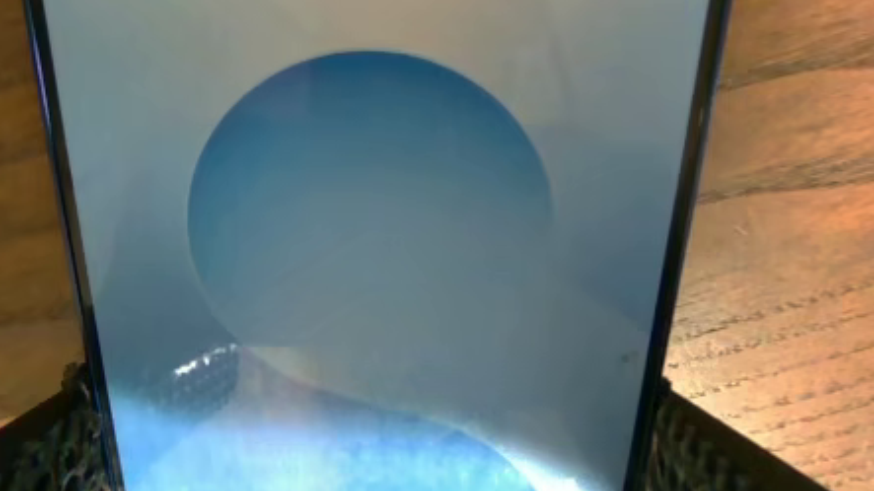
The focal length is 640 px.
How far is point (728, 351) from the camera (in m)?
0.093
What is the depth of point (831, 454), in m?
0.099
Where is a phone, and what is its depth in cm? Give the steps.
Position in the image: (375, 38)
Endpoints: (60, 197), (693, 197)
Size in pixels = 693 − 60 = 633 px
Real size ≈ 7.7 cm
Distance = focal length × real size ÷ size in pixels = 640 × 7.7 ÷ 633 = 7.8 cm
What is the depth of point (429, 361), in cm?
8.4
